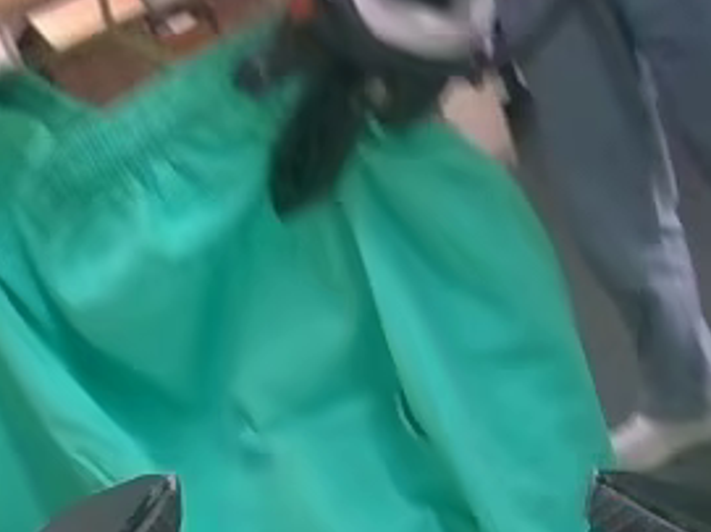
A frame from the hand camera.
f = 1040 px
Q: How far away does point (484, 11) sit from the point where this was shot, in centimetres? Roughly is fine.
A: About 36 centimetres.
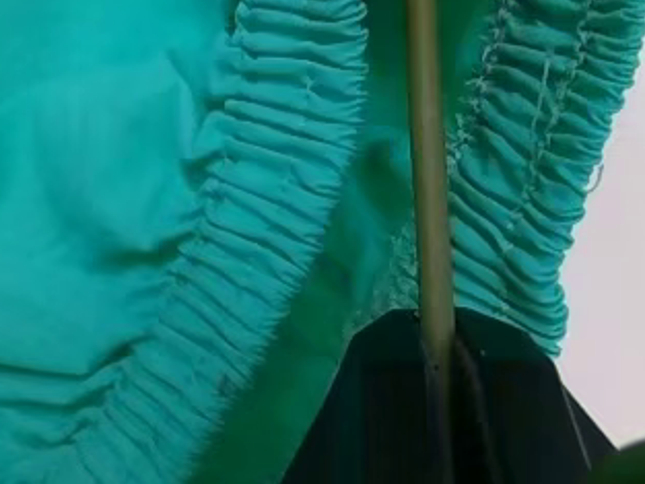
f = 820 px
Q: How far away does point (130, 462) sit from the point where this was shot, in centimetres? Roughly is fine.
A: About 9 centimetres.
